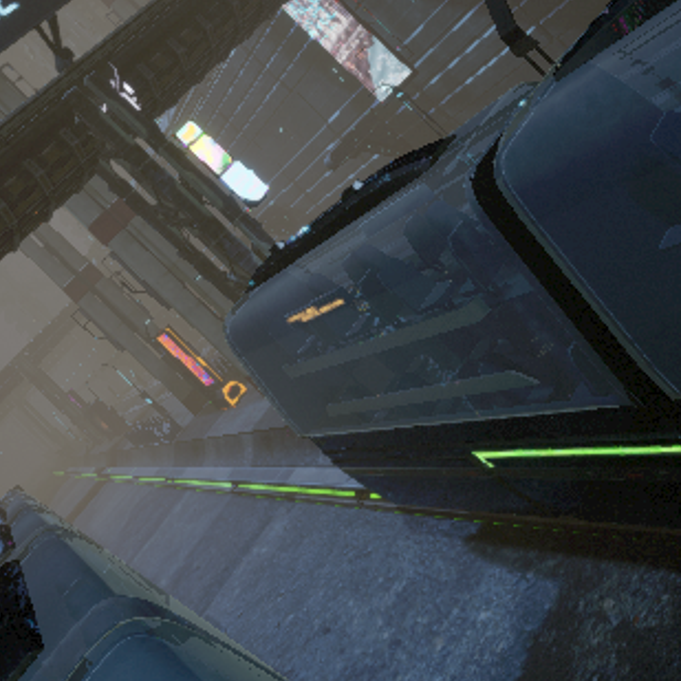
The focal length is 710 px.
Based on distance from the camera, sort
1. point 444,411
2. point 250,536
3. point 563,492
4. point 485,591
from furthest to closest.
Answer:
point 250,536 > point 485,591 > point 444,411 > point 563,492

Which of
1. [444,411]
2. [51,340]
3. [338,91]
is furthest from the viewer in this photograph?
[51,340]

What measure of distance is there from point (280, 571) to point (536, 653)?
9.41 meters

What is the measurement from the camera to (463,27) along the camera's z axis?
1025 inches

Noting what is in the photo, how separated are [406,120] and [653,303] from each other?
25.9 metres

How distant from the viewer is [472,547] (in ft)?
46.8

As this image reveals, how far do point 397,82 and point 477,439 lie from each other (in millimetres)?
23187

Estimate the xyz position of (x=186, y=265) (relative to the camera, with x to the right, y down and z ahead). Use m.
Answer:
(-6.50, -3.16, 28.77)

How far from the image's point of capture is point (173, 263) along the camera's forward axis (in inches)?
1123

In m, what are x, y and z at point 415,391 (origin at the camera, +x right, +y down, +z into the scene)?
(0.97, 0.65, 10.65)

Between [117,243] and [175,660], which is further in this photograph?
[117,243]

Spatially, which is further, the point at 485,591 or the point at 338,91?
the point at 338,91

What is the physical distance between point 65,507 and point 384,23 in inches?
2099

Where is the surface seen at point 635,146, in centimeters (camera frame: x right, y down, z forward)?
(287, -199, 752)

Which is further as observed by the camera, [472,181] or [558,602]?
[558,602]

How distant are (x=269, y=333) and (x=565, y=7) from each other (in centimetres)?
1733

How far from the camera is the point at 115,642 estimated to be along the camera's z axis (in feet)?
17.9

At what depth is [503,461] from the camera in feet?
33.6

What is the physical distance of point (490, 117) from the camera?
29130 mm

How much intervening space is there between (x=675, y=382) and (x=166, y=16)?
17.5 m

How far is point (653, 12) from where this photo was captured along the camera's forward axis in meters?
5.50

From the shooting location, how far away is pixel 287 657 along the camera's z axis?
53.4 ft

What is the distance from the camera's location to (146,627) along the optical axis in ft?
19.4
